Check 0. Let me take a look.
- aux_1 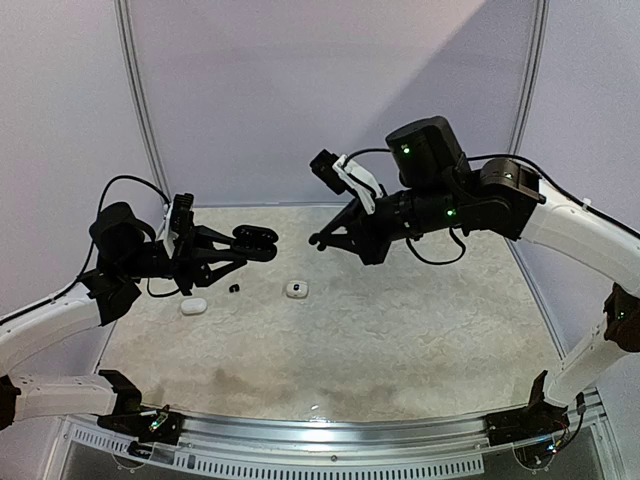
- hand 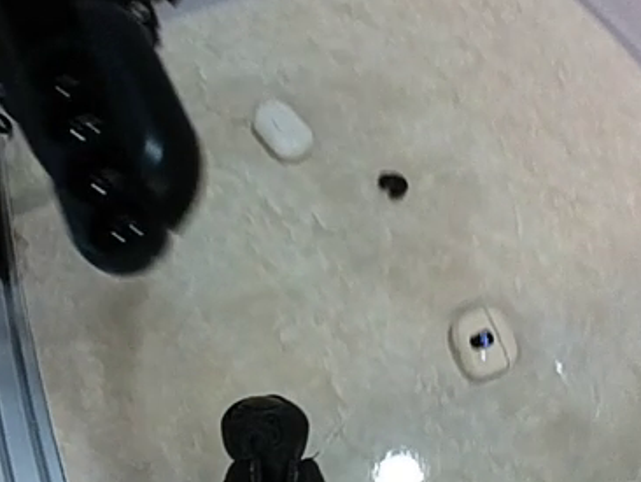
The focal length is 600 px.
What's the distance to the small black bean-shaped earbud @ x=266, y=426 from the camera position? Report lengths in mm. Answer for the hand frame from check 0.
103 mm

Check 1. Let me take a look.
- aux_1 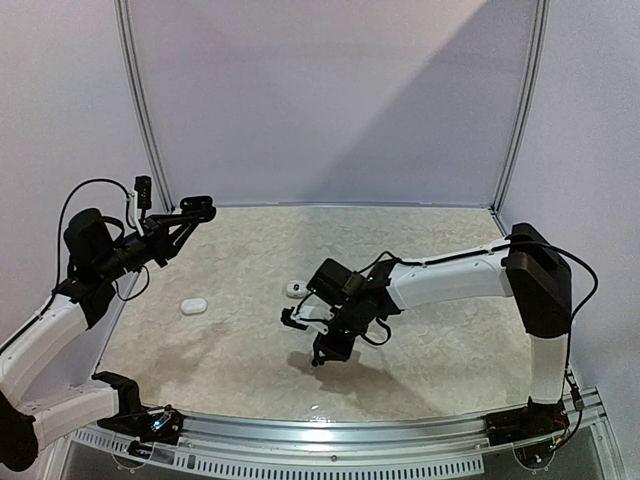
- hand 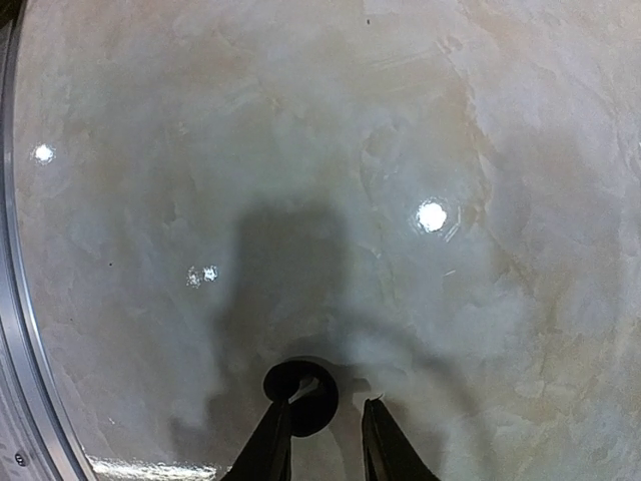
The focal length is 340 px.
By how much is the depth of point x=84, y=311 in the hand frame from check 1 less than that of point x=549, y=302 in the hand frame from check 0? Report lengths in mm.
357 mm

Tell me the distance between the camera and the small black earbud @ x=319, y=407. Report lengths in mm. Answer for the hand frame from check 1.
108 mm

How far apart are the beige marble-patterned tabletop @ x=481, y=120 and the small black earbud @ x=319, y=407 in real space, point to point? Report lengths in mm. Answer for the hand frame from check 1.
113 mm

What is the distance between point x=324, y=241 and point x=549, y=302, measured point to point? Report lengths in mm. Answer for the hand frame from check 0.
198 mm

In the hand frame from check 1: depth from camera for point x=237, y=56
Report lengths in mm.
115 mm

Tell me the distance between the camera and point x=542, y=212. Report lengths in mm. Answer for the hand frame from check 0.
523 mm

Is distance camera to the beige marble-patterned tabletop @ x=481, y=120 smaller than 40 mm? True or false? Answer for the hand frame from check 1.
False

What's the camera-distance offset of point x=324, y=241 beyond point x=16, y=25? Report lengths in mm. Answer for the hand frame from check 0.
346 mm

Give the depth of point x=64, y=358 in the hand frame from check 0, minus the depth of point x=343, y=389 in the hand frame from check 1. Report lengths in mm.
335 mm

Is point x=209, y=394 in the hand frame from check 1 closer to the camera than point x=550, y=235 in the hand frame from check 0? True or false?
True

